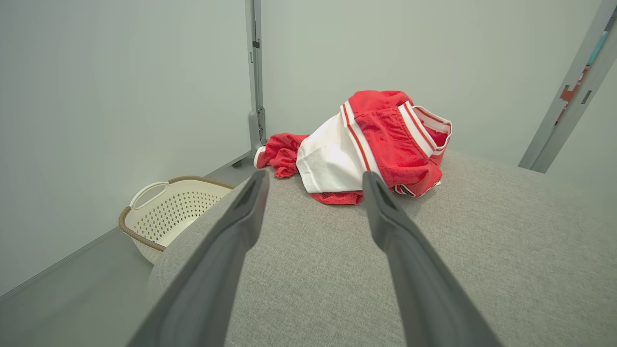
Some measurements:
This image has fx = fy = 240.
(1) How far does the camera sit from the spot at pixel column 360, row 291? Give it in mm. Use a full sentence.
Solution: The distance between the lens and the spot at pixel column 360, row 291 is 217 mm.
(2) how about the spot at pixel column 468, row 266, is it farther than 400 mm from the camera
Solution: No
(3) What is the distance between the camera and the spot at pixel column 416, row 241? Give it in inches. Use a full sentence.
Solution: The range from the camera to the spot at pixel column 416, row 241 is 2.8 in.
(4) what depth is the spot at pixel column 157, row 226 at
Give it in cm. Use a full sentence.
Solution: Measured from the camera, the spot at pixel column 157, row 226 is 65.7 cm away.
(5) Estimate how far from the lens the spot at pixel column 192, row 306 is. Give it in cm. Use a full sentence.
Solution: The spot at pixel column 192, row 306 appears at a camera distance of 5.6 cm.
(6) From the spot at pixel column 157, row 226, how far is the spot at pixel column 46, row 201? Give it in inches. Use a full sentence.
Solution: distance from the spot at pixel column 157, row 226 to the spot at pixel column 46, row 201 is roughly 10.0 in
